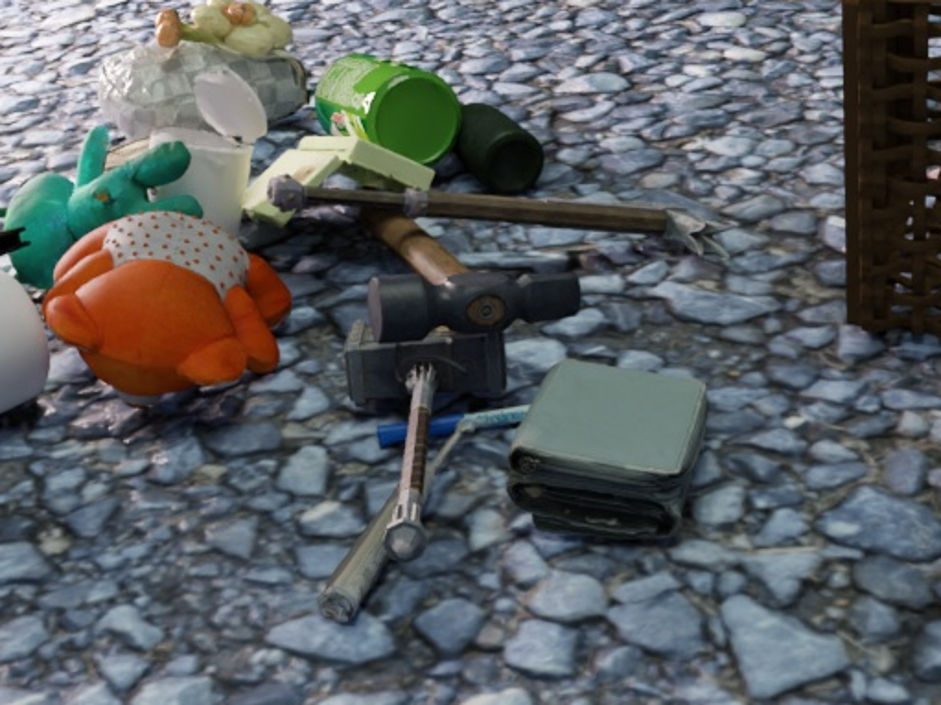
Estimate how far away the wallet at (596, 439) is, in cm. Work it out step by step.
Opposite edges: (510, 447), (701, 447)
True span ~ 10.8 cm
Span in the image = 701 - 510 = 191 px
Focal length ~ 1690 px
Distance from the camera = focal length * true span / span in the image = 1690 * 10.8 / 191 = 95.6 cm
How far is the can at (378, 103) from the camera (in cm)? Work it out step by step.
Opposite edges: (318, 83), (458, 129)
True span ~ 12.2 cm
Span in the image = sqrt((458 - 318)**2 + (129 - 83)**2) = 147 px
Distance from the camera = focal length * true span / span in the image = 1690 * 12.2 / 147 = 140.3 cm
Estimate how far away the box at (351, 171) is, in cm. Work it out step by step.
Opposite edges: (247, 216), (434, 168)
True span ~ 14.6 cm
Span in the image = sqrt((434 - 247)**2 + (216 - 168)**2) = 193 px
Distance from the camera = focal length * true span / span in the image = 1690 * 14.6 / 193 = 127.8 cm
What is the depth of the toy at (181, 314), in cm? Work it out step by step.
Opposite edges: (41, 299), (292, 299)
True span ~ 16.3 cm
Span in the image = 292 - 41 = 251 px
Distance from the camera = focal length * true span / span in the image = 1690 * 16.3 / 251 = 109.7 cm
